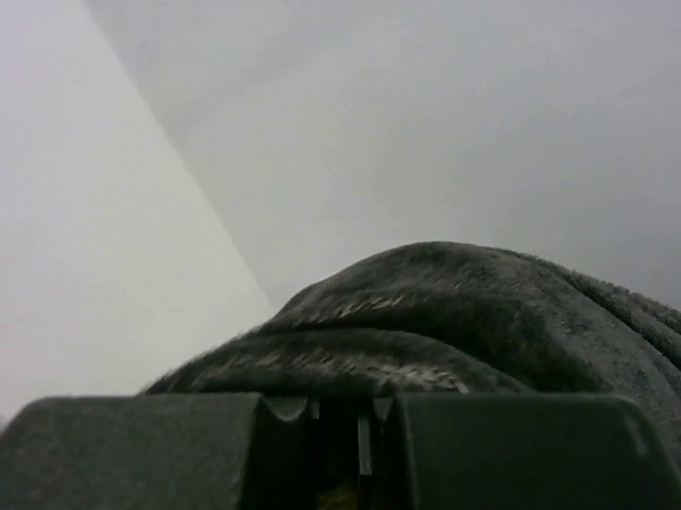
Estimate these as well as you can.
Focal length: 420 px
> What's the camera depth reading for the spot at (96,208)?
Depth: 71.7 centimetres.
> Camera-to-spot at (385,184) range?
The spot at (385,184) sits about 61.6 centimetres away.
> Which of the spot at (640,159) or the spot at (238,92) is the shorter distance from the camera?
It looks like the spot at (640,159) is nearer.
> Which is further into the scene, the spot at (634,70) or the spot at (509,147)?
The spot at (509,147), by depth.
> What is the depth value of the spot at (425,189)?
Around 58.8 centimetres.
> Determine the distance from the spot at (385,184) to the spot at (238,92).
roughly 28.2 centimetres
